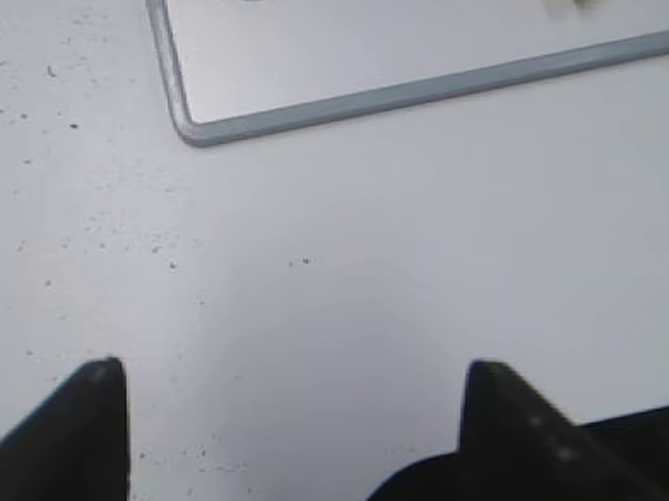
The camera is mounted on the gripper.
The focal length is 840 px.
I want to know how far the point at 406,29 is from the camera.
353 mm.

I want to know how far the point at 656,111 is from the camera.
368 mm.

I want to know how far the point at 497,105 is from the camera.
362 mm.

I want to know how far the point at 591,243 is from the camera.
363 mm.

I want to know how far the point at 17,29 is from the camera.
345 mm.

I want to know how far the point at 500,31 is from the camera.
356 mm.

